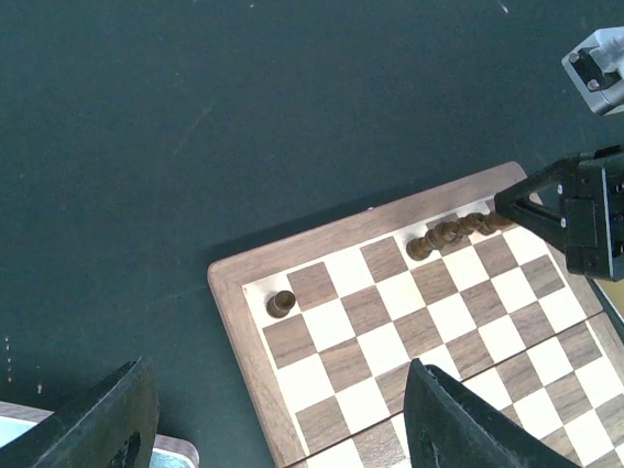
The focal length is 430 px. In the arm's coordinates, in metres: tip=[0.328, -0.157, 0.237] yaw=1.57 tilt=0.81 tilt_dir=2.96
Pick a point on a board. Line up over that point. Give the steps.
Board: at (324, 367)
Going straight down, the gripper lands at: (227, 391)
Offset right in the image ≈ 0.065 m
Offset up in the image ≈ 0.016 m
Image right, in the arm's axes = (cos(yaw), sin(yaw)) = (cos(1.57), sin(1.57)) = (0.001, 1.000)
Image up, in the arm's axes = (-sin(yaw), cos(yaw)) = (-1.000, 0.001)
Move = offset right × image right + offset up × image up = 0.065 × (0.001, 1.000) + 0.016 × (-1.000, 0.001) = (-0.016, 0.065) m
Target = tip + move = (0.328, -0.157) + (-0.016, 0.065) = (0.312, -0.092) m
Length of the move = √((-0.016)² + 0.065²) = 0.067 m
Lined up before moving (within 0.02 m)? 0.067 ≥ 0.02, so no
